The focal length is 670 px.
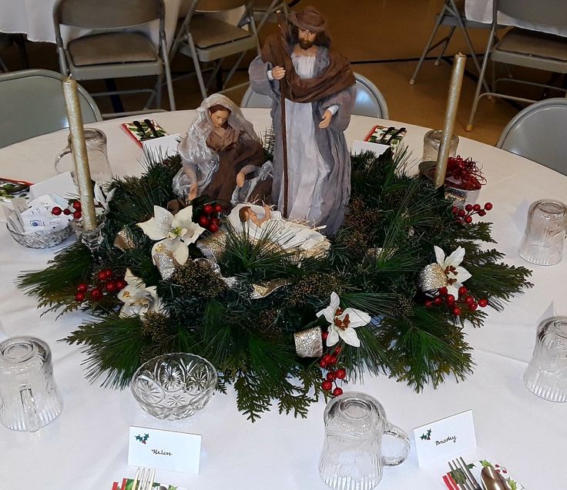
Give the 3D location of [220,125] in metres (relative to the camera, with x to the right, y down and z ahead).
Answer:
(-0.11, -0.22, 1.22)

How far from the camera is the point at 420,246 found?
1216 millimetres

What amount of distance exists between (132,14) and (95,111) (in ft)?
3.09

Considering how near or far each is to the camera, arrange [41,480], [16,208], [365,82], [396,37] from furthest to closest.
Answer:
[396,37], [365,82], [16,208], [41,480]

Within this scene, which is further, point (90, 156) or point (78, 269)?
point (90, 156)

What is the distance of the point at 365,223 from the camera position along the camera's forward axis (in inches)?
48.9

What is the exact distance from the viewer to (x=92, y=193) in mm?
1132

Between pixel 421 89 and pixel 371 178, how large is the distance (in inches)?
106

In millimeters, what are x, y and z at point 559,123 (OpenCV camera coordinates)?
(770, -338, 1869)

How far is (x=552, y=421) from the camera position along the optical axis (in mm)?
1002

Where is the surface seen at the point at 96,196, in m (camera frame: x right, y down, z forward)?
(-0.35, -0.09, 1.25)

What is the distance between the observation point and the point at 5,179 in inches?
60.9

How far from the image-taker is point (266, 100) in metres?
2.10

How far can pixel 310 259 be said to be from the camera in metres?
1.14

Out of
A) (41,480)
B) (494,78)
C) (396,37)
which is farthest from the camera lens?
(396,37)

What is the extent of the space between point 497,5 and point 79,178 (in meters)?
2.56

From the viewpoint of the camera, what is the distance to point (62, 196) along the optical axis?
4.65 ft

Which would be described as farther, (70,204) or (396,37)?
(396,37)

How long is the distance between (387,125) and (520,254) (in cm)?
65

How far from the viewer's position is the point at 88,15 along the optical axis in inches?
104

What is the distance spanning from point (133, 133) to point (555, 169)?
1.18 metres

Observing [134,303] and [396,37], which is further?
[396,37]

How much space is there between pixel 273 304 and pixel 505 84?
337cm
